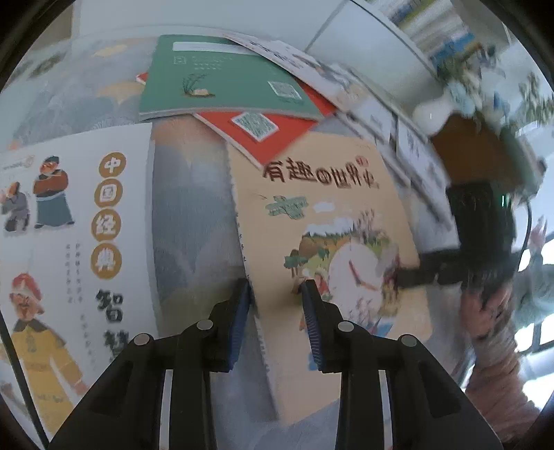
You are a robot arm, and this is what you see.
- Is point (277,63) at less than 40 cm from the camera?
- Yes
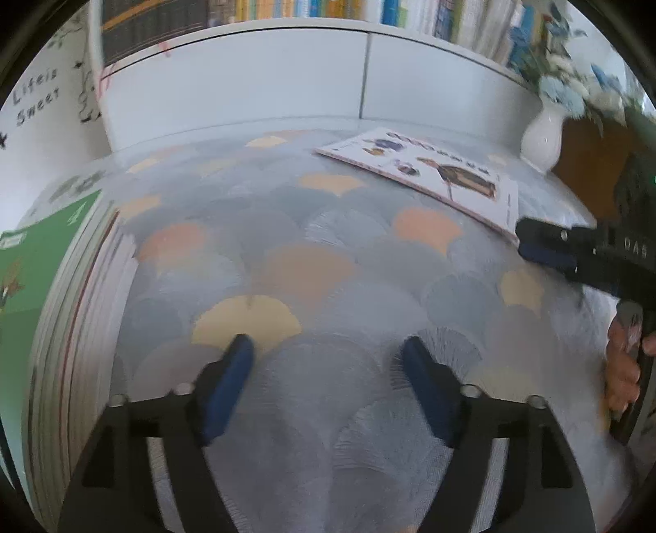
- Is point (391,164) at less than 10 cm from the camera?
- No
